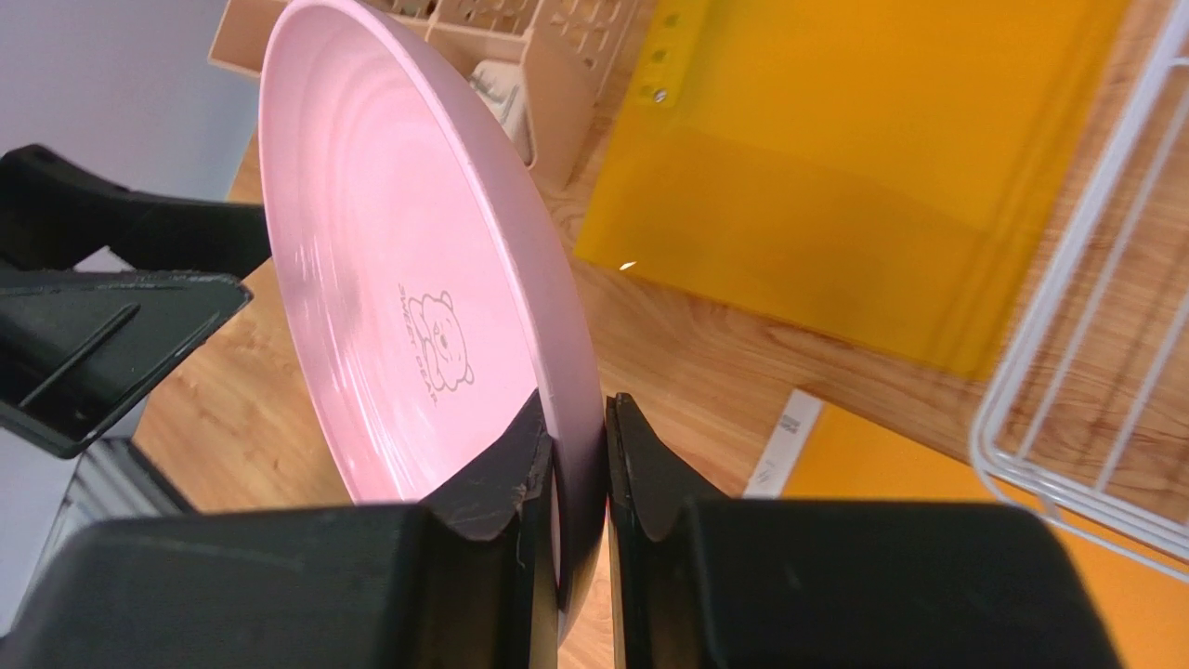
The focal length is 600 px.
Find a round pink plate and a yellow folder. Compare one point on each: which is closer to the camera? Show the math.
Round pink plate: at (431, 295), depth ≈ 19.2 cm
Yellow folder: at (848, 131), depth ≈ 33.2 cm
Comparison: 19.2 < 33.2
Closer: round pink plate
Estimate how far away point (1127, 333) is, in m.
0.27
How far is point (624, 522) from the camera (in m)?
0.08
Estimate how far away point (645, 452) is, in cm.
9.9
